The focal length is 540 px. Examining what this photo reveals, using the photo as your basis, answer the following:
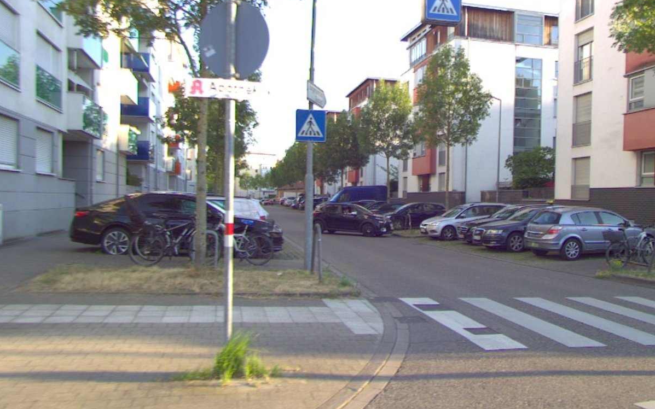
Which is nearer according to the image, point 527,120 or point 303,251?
point 303,251

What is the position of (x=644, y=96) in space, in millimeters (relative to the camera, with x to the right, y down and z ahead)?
(11800, -3861, 19378)

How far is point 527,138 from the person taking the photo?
135 ft

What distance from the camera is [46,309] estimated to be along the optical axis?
654 centimetres

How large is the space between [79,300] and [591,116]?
2248 cm

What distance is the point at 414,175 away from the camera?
45.8 m

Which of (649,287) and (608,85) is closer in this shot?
(649,287)

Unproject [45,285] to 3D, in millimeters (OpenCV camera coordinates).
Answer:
(-4019, 1124, 8114)

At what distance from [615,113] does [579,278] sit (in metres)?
13.2

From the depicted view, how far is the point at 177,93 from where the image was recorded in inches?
966

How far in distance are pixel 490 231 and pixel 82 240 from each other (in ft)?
38.9

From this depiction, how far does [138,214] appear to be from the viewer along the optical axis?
33.8ft

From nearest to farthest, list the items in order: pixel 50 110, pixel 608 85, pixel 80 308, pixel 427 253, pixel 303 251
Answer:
pixel 80 308 < pixel 303 251 < pixel 427 253 < pixel 50 110 < pixel 608 85

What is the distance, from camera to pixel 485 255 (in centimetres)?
1634

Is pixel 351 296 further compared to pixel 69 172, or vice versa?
pixel 69 172

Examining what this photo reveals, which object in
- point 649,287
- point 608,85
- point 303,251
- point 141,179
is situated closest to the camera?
point 649,287

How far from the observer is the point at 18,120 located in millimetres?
15636

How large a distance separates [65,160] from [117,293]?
1752cm

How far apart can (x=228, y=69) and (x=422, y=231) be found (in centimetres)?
1972

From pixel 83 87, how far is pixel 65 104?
3471 millimetres

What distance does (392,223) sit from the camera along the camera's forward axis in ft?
82.9

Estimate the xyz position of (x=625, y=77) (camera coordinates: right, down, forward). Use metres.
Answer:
(11.96, -4.90, 20.99)

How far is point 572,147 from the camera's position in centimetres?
2432
